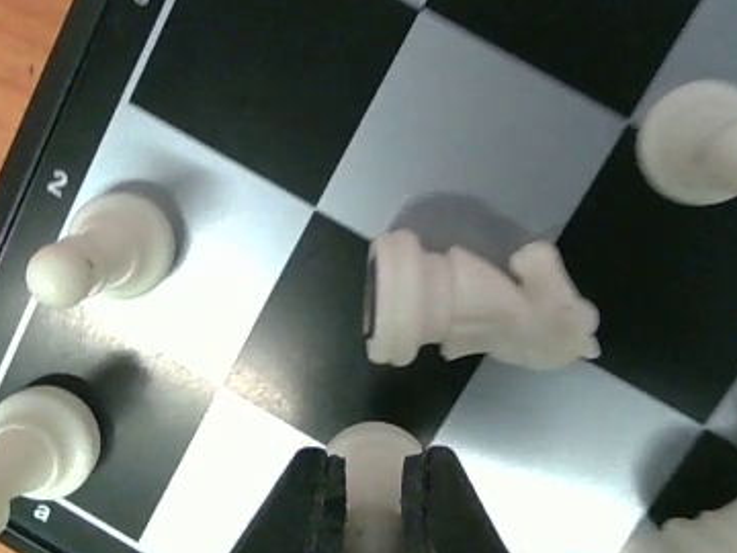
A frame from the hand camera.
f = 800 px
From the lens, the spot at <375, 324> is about 0.100 m away.
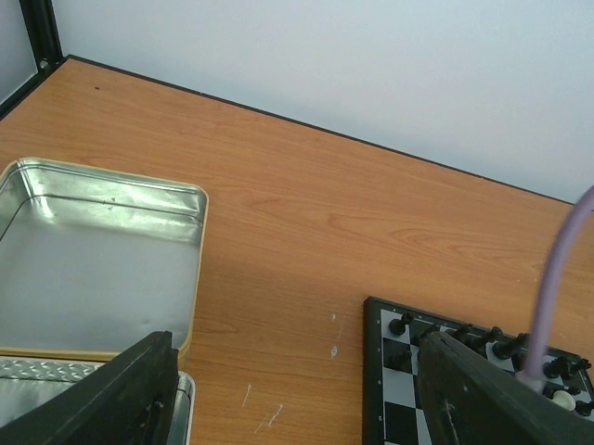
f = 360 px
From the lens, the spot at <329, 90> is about 0.601 m away.
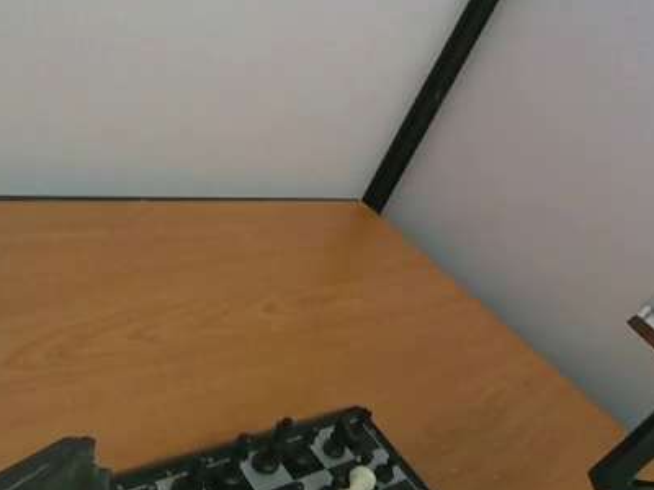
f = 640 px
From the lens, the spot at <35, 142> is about 0.641 m away.
